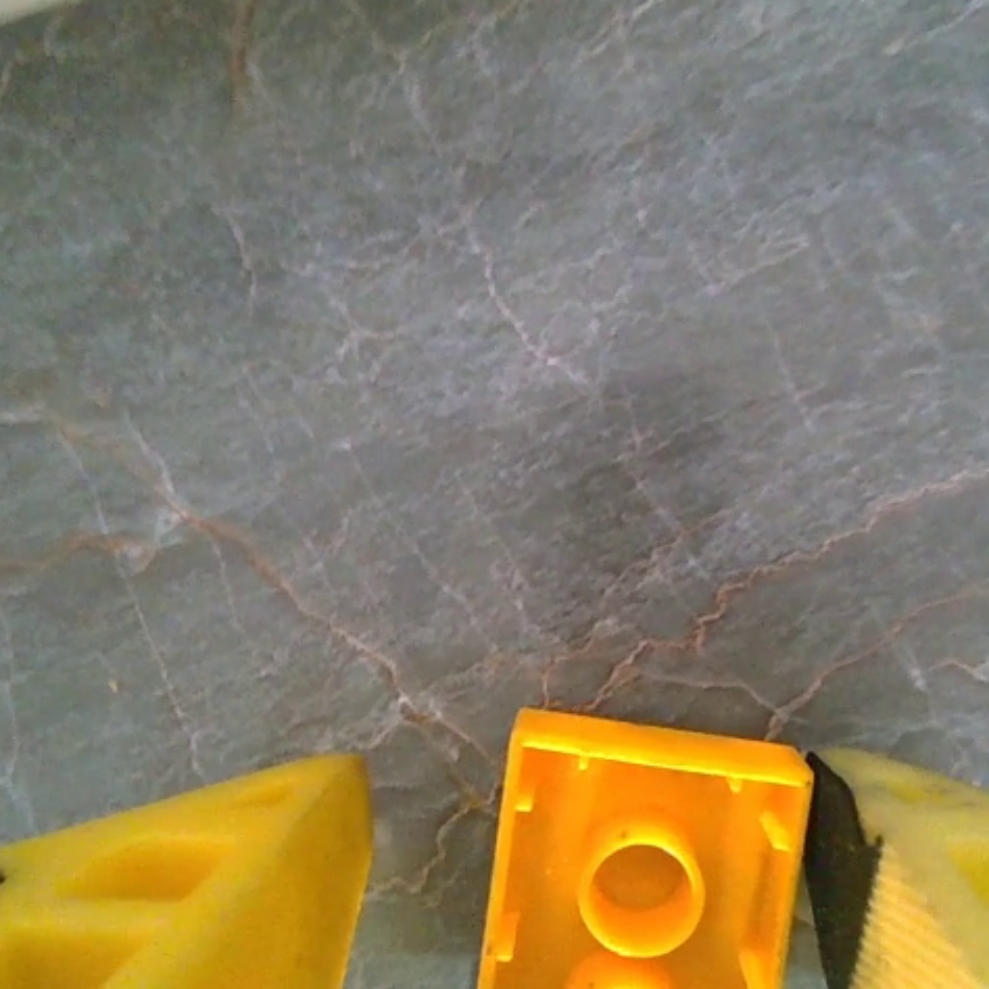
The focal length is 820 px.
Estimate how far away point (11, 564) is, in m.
0.10
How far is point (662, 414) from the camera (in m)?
0.10
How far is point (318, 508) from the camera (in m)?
0.10
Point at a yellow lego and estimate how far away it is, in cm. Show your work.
Location: (647, 841)
Opposite edges: (498, 847), (795, 888)
Apparent span = sqrt((795 - 498)**2 + (888 - 847)**2) = 300 px
Physical span ~ 3.1 cm
Distance from the camera = focal length * physical span / apparent span = 820 * 3.1 / 300 = 8.5 cm
